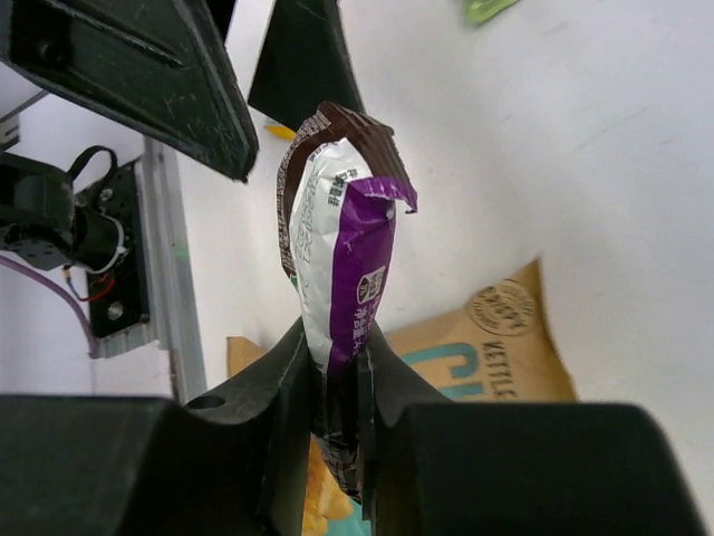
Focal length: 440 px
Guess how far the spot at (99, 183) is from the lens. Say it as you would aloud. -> five hundred forty-one millimetres
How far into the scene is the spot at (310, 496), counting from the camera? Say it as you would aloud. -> two hundred eighty-two millimetres
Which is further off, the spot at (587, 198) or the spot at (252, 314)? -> the spot at (252, 314)
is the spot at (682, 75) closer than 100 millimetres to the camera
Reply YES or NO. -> NO
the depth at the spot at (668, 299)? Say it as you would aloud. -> three hundred five millimetres
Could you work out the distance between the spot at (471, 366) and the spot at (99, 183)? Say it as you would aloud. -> five hundred eight millimetres
